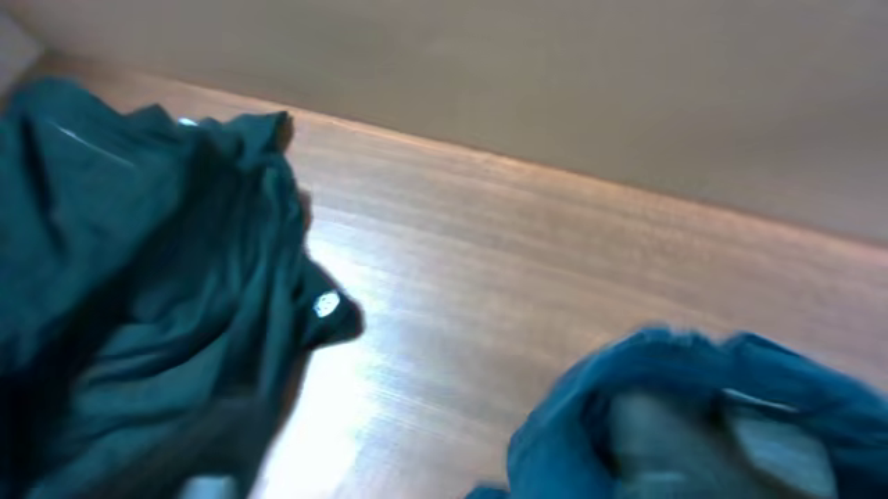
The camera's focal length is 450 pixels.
Relative to the gripper, how far over to the left or right is the cloth seen at [171, 298]?
Best guess: 0.200 meters left.
I want to know how far the cloth seen at [171, 298] is from the camera.
The cloth seen at [171, 298] sits about 0.326 meters away.
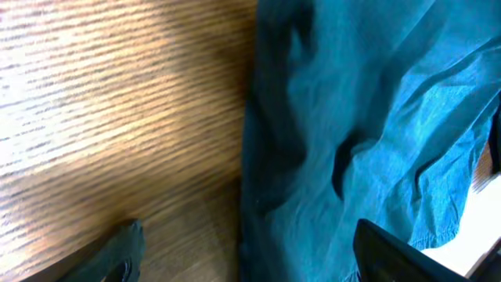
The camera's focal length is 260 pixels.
Relative to the gripper, how far over to the left or right is the blue fabric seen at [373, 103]?
Best guess: 0.068 meters right.
I want to know how far the blue fabric is from the camera.
The blue fabric sits about 0.140 meters away.
